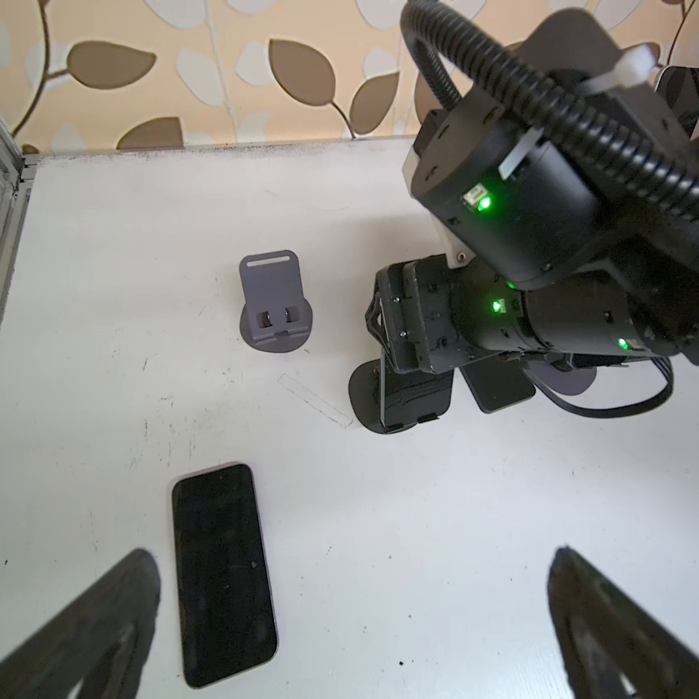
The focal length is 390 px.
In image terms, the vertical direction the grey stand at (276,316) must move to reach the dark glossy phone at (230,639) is down.
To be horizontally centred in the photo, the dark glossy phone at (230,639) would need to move right.
